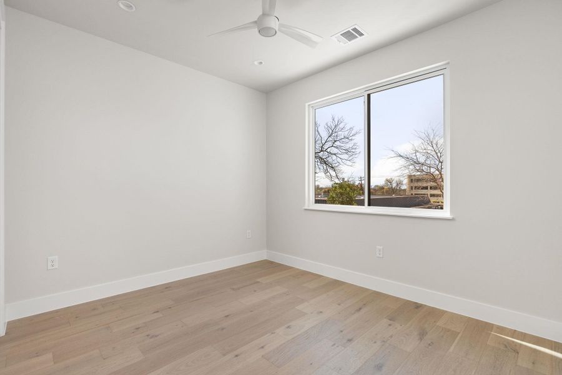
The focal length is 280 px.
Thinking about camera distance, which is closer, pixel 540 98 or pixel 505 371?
pixel 505 371

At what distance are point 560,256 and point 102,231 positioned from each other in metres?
3.92

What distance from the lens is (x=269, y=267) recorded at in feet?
12.7

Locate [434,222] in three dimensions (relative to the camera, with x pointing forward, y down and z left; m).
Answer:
(2.61, 0.33, -1.45)

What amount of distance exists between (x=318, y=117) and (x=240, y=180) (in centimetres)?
143

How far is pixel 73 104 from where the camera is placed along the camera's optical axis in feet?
8.66

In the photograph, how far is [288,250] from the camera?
4.04 meters

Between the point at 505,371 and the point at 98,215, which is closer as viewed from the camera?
the point at 505,371

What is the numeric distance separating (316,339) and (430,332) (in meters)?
0.89

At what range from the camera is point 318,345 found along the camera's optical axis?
196 cm

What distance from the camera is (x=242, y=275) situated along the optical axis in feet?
11.5

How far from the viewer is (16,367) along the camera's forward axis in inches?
67.2

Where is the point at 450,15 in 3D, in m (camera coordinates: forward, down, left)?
(2.40, -1.49, -1.47)

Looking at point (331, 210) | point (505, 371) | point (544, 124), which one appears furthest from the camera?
point (331, 210)

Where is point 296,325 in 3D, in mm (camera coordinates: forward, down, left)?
(2256, 1122, -125)

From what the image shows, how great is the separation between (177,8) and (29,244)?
240cm

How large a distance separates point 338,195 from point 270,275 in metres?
1.35

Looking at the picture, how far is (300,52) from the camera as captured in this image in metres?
3.07

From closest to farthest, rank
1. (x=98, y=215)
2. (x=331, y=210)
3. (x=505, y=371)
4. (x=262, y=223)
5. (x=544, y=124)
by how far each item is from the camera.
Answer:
(x=505, y=371)
(x=544, y=124)
(x=98, y=215)
(x=331, y=210)
(x=262, y=223)

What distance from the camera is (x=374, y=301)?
2.72 m

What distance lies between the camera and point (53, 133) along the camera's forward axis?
253 cm

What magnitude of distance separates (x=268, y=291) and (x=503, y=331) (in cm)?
204

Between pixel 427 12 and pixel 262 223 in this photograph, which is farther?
pixel 262 223
